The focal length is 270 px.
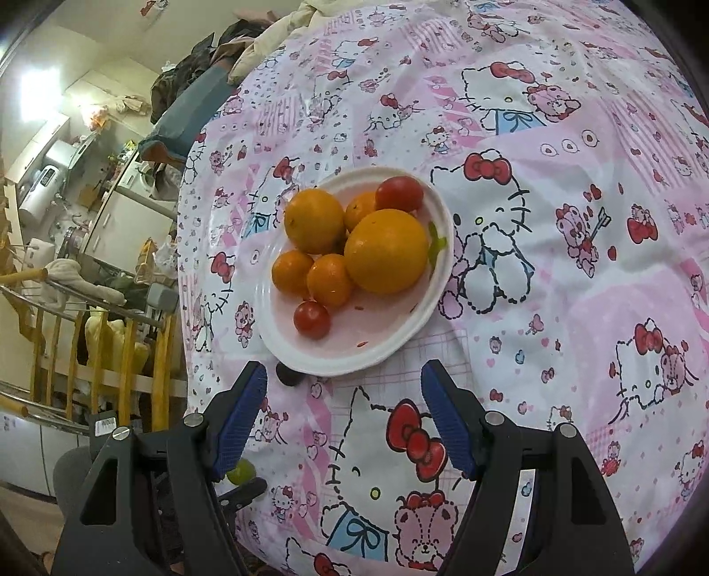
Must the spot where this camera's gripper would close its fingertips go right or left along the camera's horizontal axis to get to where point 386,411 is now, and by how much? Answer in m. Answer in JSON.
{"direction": "right", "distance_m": 0.029}

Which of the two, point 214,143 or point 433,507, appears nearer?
point 433,507

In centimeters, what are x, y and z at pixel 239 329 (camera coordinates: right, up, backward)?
(-11.8, -3.8, -29.3)

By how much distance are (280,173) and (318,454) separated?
0.342 meters

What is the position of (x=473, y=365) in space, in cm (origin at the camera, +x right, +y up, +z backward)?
(8.0, -4.3, -15.2)

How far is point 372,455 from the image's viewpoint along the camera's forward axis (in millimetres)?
173

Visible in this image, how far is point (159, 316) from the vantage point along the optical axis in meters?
1.617

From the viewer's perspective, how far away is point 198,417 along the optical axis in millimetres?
73

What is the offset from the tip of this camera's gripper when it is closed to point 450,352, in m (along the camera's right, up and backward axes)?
(0.068, 0.000, -0.035)

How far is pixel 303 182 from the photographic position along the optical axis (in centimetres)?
30.9

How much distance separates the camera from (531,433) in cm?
6.4

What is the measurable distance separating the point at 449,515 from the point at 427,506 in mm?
17

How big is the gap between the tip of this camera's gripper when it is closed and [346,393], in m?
0.088

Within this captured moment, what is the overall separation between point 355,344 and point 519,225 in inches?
5.89

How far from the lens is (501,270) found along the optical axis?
0.157 metres

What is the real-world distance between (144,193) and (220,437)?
9.298 ft

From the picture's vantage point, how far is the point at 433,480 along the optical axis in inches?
5.42

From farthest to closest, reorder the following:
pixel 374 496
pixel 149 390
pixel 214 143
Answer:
pixel 149 390
pixel 214 143
pixel 374 496

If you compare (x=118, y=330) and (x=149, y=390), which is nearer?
(x=149, y=390)

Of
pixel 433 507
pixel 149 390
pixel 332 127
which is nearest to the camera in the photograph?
pixel 433 507

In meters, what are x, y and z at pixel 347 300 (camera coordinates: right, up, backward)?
(0.003, -0.004, -0.235)

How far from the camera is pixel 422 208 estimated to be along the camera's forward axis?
0.669ft

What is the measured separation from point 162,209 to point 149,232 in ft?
0.917

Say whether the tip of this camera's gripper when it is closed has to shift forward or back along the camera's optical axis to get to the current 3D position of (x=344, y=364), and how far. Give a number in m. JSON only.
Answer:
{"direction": "forward", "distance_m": 0.057}

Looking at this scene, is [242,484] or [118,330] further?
[118,330]

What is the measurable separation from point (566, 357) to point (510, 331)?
4.2 centimetres

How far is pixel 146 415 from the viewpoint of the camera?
1371 mm
